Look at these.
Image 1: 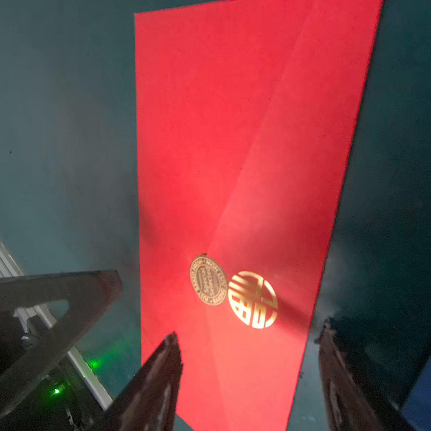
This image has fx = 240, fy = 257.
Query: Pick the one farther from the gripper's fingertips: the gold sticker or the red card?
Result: the red card
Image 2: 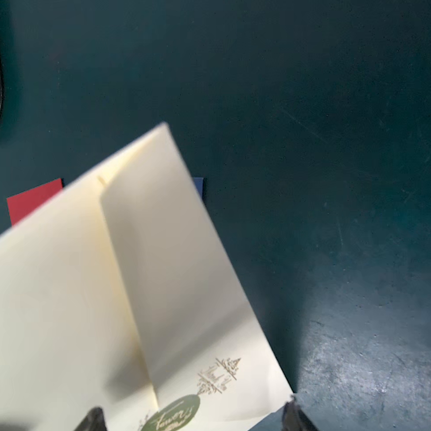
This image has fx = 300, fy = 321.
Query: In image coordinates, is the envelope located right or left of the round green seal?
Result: left
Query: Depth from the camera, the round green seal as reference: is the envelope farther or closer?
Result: closer
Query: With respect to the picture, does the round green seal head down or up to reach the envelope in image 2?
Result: up
